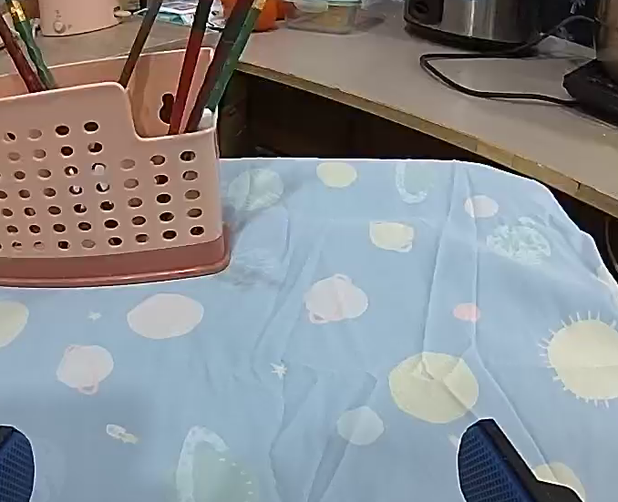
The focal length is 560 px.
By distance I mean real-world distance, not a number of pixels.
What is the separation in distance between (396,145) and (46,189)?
476 millimetres

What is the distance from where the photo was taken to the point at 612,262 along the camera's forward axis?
0.540 m

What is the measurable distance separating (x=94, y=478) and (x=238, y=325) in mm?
133

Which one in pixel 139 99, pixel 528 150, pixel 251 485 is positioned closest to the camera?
pixel 251 485

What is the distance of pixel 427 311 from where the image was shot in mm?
357

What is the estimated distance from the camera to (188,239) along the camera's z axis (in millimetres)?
381

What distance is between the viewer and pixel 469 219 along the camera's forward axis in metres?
0.441

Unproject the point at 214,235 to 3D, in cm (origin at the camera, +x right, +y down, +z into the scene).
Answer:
(-6.5, -1.1, 38.6)

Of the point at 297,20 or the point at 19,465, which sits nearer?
the point at 19,465

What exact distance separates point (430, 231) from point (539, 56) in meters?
0.647

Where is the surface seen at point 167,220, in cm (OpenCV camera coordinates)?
(-9.5, -2.1, 37.1)

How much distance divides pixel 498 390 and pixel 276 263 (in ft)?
0.586

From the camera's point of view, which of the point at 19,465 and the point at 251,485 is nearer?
the point at 19,465

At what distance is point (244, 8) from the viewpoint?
267 mm

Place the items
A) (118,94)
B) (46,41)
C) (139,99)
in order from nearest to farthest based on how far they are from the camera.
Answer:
(118,94), (139,99), (46,41)

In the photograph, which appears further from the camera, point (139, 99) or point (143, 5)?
point (143, 5)

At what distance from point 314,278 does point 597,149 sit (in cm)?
38.0

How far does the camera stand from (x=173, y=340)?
33.6 centimetres

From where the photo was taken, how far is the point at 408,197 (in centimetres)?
46.3

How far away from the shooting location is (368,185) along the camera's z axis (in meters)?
0.474

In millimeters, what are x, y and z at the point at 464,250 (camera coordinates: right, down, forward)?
(114, -1, 405)

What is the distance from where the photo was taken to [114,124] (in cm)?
32.3

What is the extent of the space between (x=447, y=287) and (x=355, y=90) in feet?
1.173
